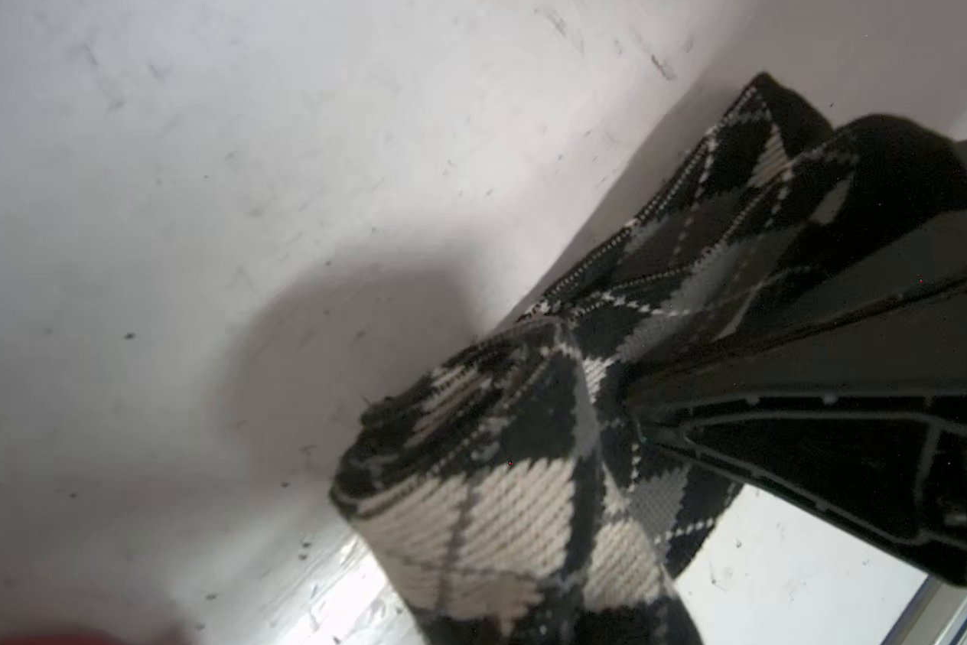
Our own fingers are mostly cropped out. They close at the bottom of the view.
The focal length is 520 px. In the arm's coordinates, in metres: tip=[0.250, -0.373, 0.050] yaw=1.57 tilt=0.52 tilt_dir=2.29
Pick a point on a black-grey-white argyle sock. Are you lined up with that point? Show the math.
Black-grey-white argyle sock: pixel (501, 522)
Spot straight below the gripper: (452, 545)
Offset right in the image ≈ -0.005 m, after correcting for the viewing angle (in raw pixels, the point is right of the landing spot)
Offset up in the image ≈ 0.025 m
Image right, in the arm's axes = (cos(yaw), sin(yaw)) = (cos(1.57), sin(1.57)) = (0.001, 1.000)
Image up, in the arm's axes = (-sin(yaw), cos(yaw)) = (-1.000, 0.001)
Move = offset right × image right + offset up × image up = -0.005 × (0.001, 1.000) + 0.025 × (-1.000, 0.001) = (-0.025, -0.005) m
Target = tip + move = (0.250, -0.373) + (-0.025, -0.005) = (0.225, -0.378) m
Distance to move = √((-0.025)² + (-0.005)²) = 0.025 m
Lined up (within 0.02 m)? 0.025 ≥ 0.02, so no
